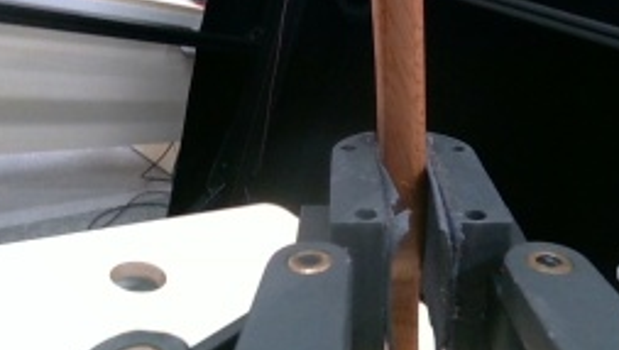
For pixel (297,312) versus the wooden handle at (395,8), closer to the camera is pixel (297,312).
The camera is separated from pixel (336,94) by 1.455 meters.
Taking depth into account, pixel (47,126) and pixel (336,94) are 0.809 meters apart.
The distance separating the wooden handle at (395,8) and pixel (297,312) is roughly 0.053 meters.
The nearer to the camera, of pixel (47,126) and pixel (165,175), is pixel (47,126).
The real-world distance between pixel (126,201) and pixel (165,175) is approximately 0.254 meters.
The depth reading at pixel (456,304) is 0.080 meters.
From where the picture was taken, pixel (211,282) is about 0.507 meters away.
